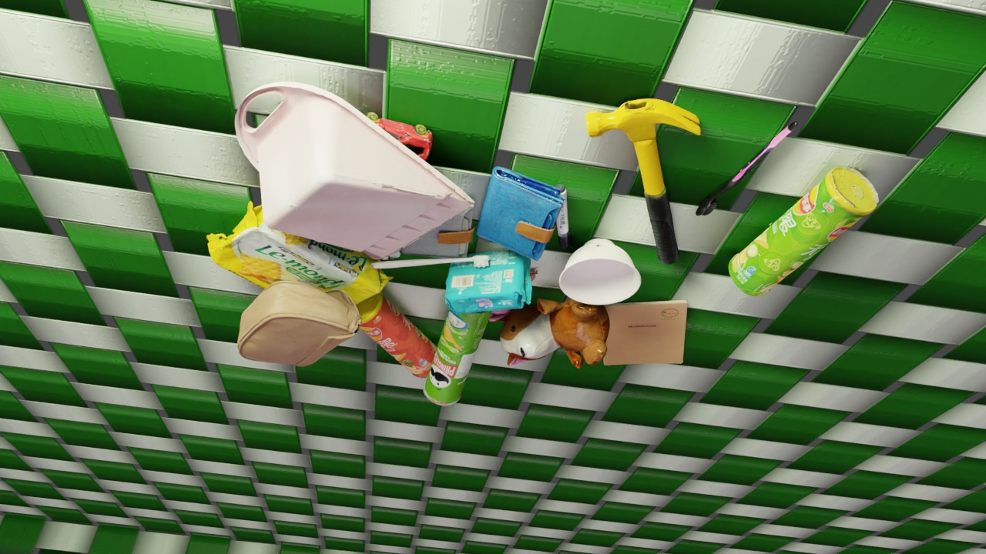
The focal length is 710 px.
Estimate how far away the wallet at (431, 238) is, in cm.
102.6
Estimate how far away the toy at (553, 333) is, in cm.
117.1
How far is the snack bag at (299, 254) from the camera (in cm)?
108.0
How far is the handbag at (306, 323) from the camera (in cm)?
108.5
